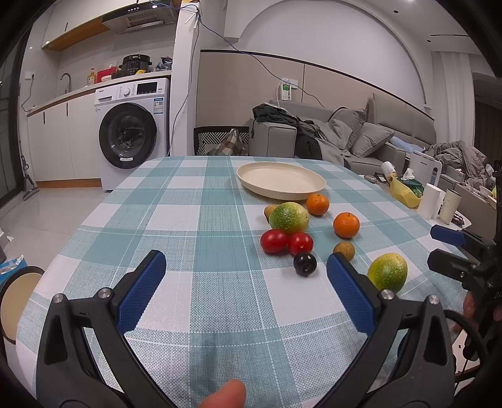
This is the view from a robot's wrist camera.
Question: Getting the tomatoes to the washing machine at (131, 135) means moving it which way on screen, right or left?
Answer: Left.

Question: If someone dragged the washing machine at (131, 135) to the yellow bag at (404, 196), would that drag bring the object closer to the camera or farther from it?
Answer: Closer.

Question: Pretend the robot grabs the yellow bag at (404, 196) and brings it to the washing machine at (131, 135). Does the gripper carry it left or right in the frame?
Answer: Left.

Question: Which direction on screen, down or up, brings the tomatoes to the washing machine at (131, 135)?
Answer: Up.

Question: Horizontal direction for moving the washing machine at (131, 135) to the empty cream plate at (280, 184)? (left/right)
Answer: Right.

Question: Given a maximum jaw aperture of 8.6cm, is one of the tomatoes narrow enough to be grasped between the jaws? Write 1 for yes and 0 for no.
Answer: 1

